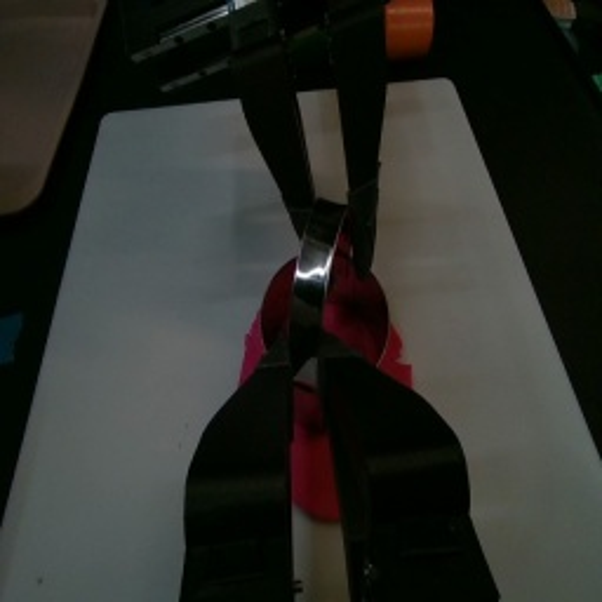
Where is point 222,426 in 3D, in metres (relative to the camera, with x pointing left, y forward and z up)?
(0.019, 0.087, -0.021)

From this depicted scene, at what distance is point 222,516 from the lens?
0.070m

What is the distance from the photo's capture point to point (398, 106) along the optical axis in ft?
0.784

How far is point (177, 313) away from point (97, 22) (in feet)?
0.701

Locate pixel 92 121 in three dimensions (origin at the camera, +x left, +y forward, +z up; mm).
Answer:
(137, 236, 90)

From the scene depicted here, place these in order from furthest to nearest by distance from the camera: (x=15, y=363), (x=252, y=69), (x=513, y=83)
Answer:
(x=513, y=83)
(x=15, y=363)
(x=252, y=69)

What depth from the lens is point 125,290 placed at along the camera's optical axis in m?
0.183

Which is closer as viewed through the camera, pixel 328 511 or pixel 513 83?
pixel 328 511

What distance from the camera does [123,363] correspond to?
0.554 feet

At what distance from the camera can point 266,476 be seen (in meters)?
0.072

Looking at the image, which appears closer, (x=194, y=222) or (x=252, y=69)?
(x=252, y=69)

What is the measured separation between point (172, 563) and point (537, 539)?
5.64 inches

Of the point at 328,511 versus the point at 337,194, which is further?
the point at 337,194

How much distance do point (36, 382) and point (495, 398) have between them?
211 millimetres

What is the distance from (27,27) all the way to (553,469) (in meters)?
0.393

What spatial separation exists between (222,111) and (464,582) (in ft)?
0.757

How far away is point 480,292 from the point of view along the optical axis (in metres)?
0.183

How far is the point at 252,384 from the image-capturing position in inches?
4.30

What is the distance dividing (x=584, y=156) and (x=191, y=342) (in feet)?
0.793

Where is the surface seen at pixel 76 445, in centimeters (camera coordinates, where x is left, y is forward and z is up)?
(9.6, 15.4, -4.4)

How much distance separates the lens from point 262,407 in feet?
0.312

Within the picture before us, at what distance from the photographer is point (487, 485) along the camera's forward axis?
150 millimetres

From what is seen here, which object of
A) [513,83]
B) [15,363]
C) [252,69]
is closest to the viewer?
[252,69]
